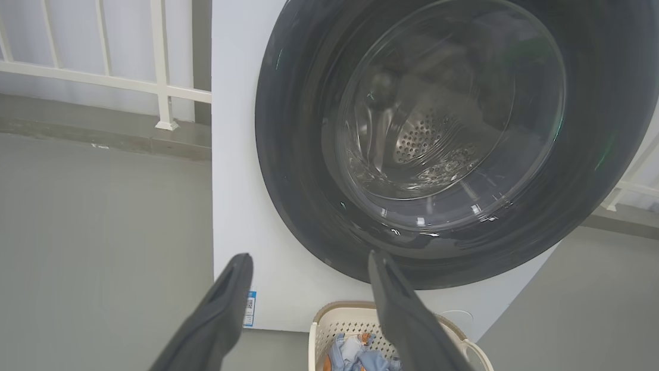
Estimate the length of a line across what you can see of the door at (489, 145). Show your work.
Physical size ≈ 46.2 cm
Edge pixels: (256, 145), (639, 145)
Size in pixels = 639 - 256 = 383 px
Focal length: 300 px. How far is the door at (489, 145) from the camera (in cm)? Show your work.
Depth = focal length * physical size / size in pixels = 300 * 46.2 / 383 = 36.2 cm
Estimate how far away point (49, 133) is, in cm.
97.0
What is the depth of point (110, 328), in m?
0.528
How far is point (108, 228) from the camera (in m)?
0.734
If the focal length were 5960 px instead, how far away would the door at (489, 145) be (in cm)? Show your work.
Depth = focal length * physical size / size in pixels = 5960 * 46.2 / 383 = 718.9 cm
